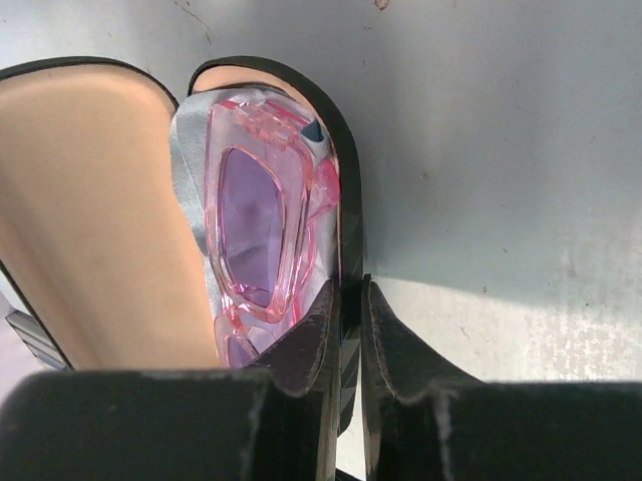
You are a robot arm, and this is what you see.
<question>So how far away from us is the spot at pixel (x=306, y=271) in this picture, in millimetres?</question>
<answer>About 138 millimetres</answer>
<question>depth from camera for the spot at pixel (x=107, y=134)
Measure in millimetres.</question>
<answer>About 129 millimetres</answer>
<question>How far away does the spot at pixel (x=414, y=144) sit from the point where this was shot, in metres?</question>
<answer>About 0.120 metres</answer>
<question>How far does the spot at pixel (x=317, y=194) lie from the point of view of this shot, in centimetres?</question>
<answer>About 12.7 centimetres</answer>
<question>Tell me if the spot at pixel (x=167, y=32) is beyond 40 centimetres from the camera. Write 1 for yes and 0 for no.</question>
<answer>0</answer>
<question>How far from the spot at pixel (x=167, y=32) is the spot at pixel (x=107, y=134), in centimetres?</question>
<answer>About 5.1 centimetres</answer>
